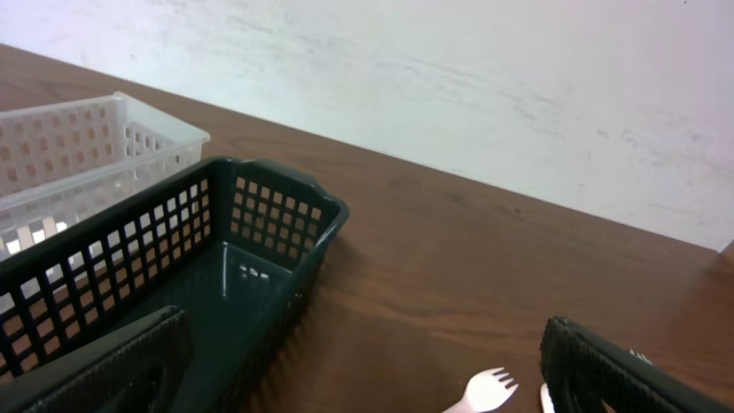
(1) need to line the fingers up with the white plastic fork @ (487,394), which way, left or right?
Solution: Right
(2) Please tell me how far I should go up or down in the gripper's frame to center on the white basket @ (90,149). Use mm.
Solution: Down by 30mm
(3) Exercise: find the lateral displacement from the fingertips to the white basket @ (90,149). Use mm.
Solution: Left by 271mm
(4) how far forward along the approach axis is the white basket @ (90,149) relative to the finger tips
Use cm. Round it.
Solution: ~28cm
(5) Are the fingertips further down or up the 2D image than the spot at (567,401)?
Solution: Up
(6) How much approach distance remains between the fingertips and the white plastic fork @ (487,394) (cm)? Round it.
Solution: ~12cm
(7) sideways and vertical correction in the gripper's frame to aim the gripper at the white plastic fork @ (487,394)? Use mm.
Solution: Right by 93mm, then down by 174mm
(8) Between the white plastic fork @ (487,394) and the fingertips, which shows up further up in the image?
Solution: The fingertips
